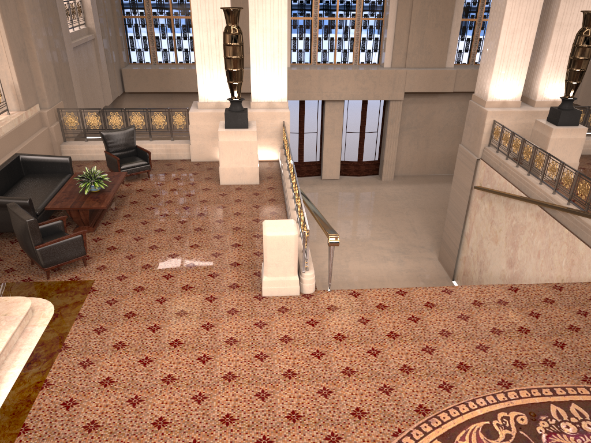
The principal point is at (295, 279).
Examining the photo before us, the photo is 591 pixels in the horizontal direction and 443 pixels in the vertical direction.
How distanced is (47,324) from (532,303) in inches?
216

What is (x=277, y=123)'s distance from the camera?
995cm

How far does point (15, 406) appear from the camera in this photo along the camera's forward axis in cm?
445

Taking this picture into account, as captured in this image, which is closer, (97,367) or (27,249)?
(97,367)

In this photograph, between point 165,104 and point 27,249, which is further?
point 165,104

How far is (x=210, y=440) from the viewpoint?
4.16 metres

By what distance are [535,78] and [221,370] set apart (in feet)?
30.5

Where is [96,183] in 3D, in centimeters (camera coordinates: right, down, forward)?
(-290, -140, 740)

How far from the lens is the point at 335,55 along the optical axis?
16.5 m

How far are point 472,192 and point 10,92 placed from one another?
9180 millimetres

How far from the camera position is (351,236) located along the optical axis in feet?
46.2

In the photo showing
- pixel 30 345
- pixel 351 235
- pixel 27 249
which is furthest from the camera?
pixel 351 235

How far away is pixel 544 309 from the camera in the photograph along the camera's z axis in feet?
19.2

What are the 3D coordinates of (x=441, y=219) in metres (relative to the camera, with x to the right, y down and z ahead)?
(4.36, -1.80, 15.16)

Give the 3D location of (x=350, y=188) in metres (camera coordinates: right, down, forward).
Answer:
(1.84, -3.08, 17.19)

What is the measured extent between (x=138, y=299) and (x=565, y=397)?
4.56 meters

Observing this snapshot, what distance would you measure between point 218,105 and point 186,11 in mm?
7576

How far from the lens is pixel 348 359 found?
5.05 metres

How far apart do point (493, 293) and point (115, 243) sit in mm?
5054

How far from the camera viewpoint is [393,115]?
16.7 metres

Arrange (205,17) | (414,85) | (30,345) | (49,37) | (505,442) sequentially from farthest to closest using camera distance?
(414,85)
(49,37)
(205,17)
(30,345)
(505,442)

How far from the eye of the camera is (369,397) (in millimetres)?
4600

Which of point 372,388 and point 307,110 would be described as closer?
point 372,388
